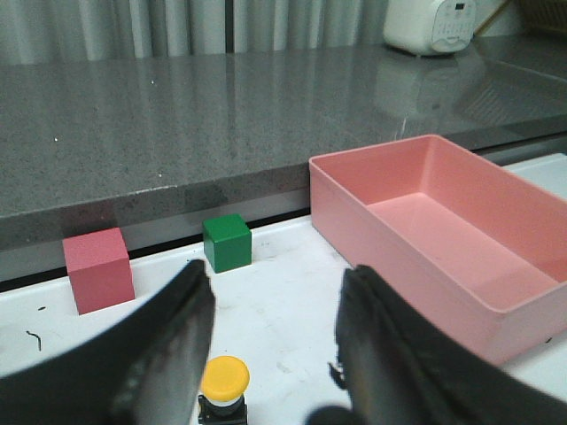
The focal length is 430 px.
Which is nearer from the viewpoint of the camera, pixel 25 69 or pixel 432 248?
pixel 432 248

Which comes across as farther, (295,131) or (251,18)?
(251,18)

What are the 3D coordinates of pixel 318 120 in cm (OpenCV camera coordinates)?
(5.9, -12.4, 74.9)

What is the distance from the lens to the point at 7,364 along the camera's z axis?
1.361ft

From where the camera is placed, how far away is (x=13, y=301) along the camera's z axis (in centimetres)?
48.4

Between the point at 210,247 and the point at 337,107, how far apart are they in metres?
0.410

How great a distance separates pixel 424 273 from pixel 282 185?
240mm

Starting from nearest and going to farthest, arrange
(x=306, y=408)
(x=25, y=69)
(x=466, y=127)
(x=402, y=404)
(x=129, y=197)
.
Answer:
1. (x=402, y=404)
2. (x=306, y=408)
3. (x=129, y=197)
4. (x=466, y=127)
5. (x=25, y=69)

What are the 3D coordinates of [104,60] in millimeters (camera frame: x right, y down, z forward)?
(-417, -307, 1015)

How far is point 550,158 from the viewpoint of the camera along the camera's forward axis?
0.879m

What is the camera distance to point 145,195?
0.517 metres

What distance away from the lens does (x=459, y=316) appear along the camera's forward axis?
15.69 inches

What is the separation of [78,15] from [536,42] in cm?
141.0

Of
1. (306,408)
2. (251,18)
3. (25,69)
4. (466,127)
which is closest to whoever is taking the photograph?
(306,408)

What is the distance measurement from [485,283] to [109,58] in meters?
0.941

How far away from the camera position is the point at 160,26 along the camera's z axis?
1.079 meters

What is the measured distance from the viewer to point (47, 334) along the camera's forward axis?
1.471 ft

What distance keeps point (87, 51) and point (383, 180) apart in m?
0.760

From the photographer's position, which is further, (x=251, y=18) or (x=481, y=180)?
(x=251, y=18)

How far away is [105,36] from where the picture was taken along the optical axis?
1.021m

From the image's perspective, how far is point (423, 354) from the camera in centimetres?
7.6

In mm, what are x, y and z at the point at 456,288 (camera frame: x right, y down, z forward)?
(154, 85, 391)

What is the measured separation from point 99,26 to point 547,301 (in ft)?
3.315
